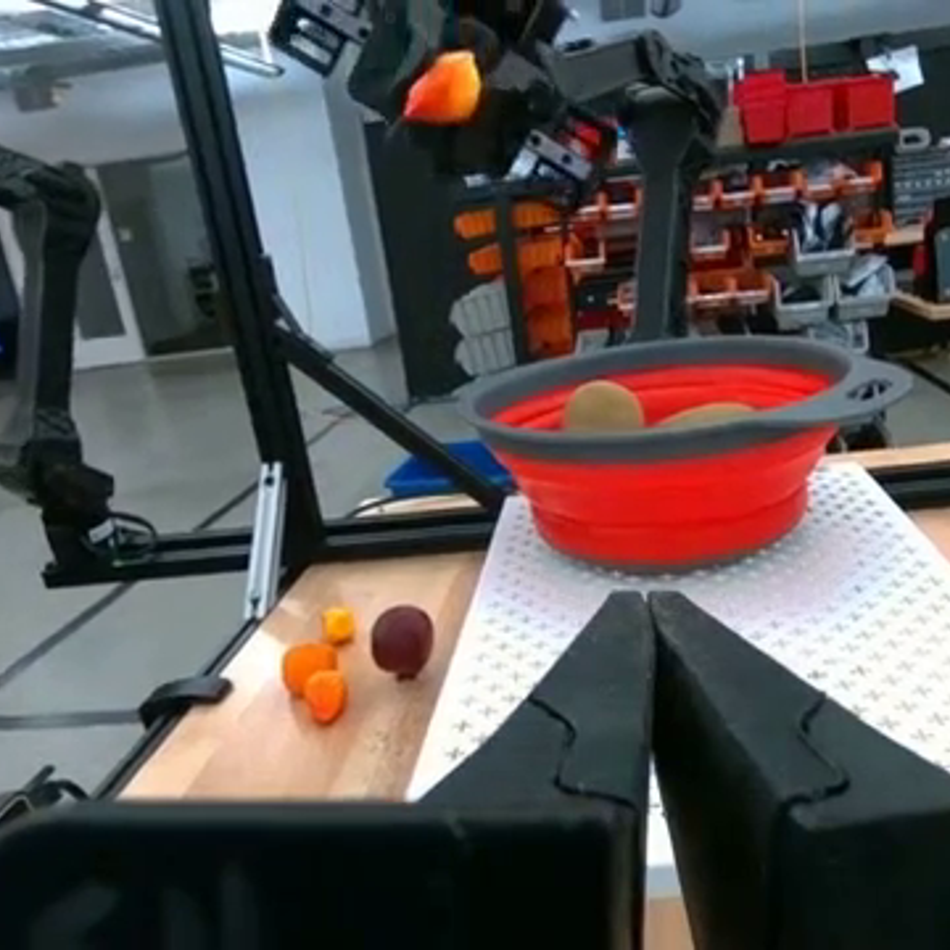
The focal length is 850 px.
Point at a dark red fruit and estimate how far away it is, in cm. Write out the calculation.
Position in the image: (405, 632)
Edge pixels: (403, 605), (403, 679)
Span in pixels = 679 - 605 = 74 px
True span ≈ 5.2 cm
Distance = focal length * true span / span in pixels = 850 * 5.2 / 74 = 59.7 cm
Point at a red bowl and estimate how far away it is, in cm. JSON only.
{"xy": [655, 500], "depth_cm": 36.5}
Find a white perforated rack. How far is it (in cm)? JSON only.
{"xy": [851, 602], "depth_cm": 35.6}
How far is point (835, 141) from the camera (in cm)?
225.6
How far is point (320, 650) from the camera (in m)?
0.616
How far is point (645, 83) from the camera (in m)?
0.730
